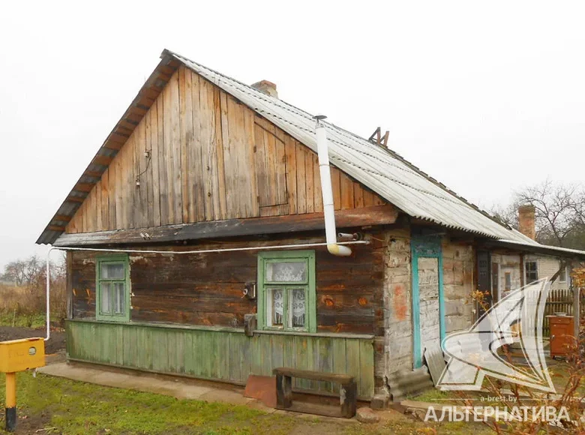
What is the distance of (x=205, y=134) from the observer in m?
9.40

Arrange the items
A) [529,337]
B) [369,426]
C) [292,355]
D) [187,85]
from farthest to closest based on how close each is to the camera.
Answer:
[529,337] → [187,85] → [292,355] → [369,426]

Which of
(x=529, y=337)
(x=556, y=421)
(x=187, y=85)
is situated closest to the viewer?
(x=556, y=421)

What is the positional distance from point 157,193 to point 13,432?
4.80m

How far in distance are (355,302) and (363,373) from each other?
1014mm

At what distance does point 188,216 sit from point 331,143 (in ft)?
9.78

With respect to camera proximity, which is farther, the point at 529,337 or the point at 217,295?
the point at 529,337

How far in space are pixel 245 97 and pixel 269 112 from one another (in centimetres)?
47

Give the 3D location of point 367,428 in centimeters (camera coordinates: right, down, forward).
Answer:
(96, 270, 650)

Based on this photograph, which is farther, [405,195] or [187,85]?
[187,85]

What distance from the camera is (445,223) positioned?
747 cm

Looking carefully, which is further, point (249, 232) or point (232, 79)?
point (232, 79)

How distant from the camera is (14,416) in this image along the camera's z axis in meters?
6.88

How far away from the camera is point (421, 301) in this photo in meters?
8.49

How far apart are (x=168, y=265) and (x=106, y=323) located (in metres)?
2.17

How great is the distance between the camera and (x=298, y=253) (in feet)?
26.7

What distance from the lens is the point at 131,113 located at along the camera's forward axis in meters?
10.2

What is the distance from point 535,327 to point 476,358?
11.2 m

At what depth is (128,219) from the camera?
34.4ft

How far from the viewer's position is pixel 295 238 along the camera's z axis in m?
8.21

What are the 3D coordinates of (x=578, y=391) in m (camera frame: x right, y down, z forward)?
(4.63, 2.81, 8.24)

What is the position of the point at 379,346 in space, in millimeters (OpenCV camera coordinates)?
(1242, 1829, 7238)

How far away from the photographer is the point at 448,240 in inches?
385
